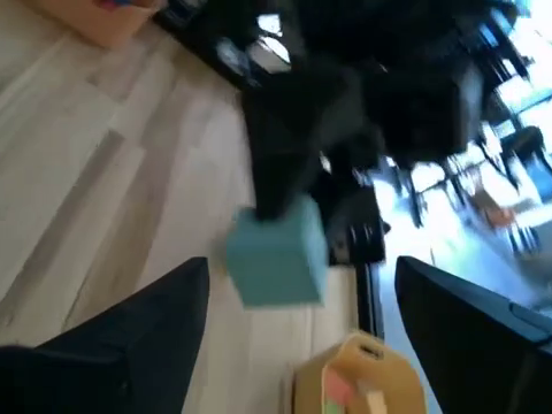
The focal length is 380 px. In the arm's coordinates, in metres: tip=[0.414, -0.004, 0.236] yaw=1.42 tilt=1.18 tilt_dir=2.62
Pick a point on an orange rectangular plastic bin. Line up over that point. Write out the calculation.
Orange rectangular plastic bin: pixel (361, 358)
Spot straight below the gripper: (50, 401)
Error right in the image: about 0.284 m
Error up in the image: about 0.075 m
Image right, in the arm's axes = (cos(yaw), sin(yaw)) = (cos(1.42), sin(1.42)) = (0.150, 0.989)
Image up, in the arm's axes = (-sin(yaw), cos(yaw)) = (-0.989, 0.150)
Move = error right * image right + error up * image up = 0.284 * (0.150, 0.989) + 0.075 * (-0.989, 0.150) = (-0.032, 0.292) m
New position = tip + move = (0.414, -0.004) + (-0.032, 0.292) = (0.382, 0.288) m
Distance to move = sqrt((-0.032)^2 + 0.292^2) = 0.294 m
Lined up already (within 0.02 m)? 0.294 >= 0.02, so no
